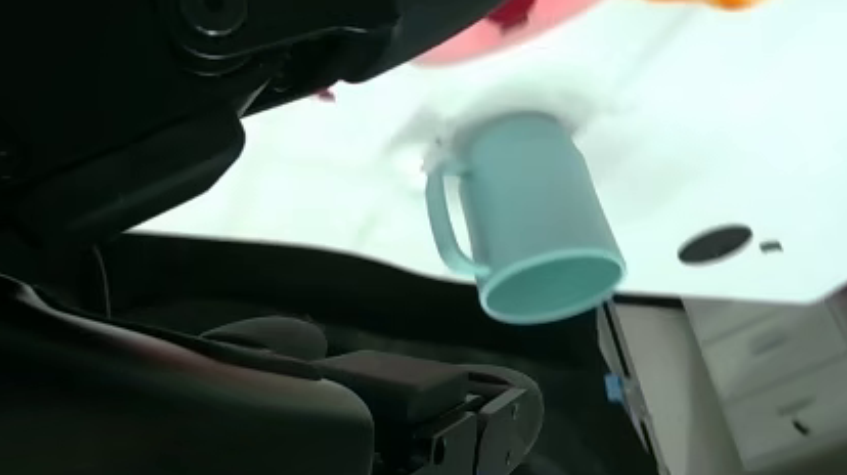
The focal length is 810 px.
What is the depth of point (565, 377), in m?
1.071
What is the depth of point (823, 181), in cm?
56.1
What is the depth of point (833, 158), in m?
0.539
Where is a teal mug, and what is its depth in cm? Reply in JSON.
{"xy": [547, 261], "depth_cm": 42.6}
